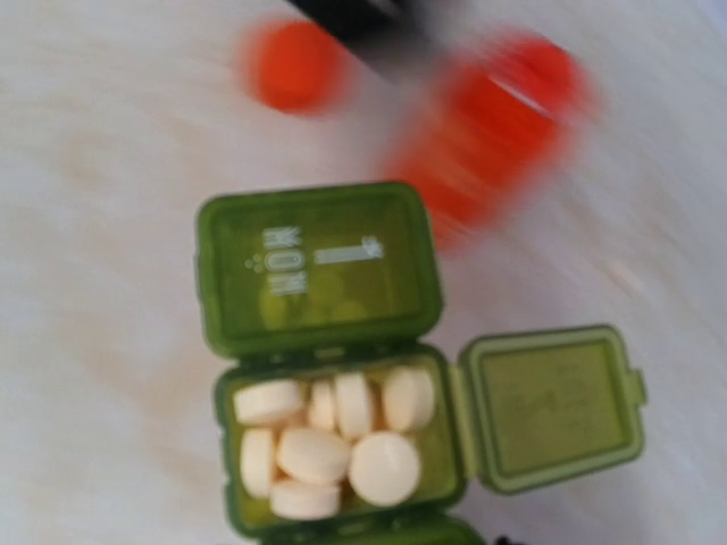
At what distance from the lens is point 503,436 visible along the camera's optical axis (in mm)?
98

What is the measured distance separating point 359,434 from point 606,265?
24.9 cm

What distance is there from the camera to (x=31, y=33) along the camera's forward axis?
0.256 metres

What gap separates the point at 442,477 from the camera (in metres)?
0.093

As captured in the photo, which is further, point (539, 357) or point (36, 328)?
point (36, 328)

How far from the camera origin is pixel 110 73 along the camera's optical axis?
26.0 cm

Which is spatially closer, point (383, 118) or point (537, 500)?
point (537, 500)

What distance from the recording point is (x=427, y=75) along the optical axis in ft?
1.036

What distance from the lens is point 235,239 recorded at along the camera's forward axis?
0.094 metres

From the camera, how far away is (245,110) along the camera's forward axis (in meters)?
0.273

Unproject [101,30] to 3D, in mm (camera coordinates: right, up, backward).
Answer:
(-130, 124, -268)

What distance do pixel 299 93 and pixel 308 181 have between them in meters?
0.043

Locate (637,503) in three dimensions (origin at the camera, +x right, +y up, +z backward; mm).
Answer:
(134, -111, -251)

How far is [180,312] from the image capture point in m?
0.227

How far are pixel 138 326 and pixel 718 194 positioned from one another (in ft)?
1.206

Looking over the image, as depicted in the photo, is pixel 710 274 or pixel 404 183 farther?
pixel 710 274

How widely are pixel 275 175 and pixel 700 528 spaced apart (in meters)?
0.275
